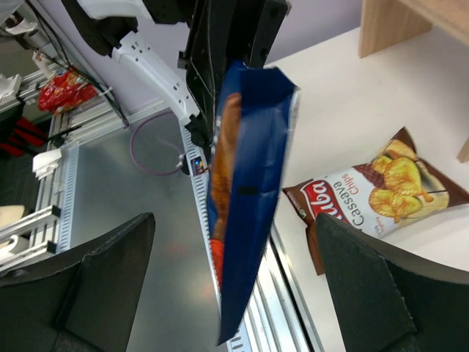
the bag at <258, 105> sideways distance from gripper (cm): 1.1 right
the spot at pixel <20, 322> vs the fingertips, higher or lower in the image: lower
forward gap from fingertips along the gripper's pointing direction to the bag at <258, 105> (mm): 19
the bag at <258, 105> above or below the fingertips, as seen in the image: above
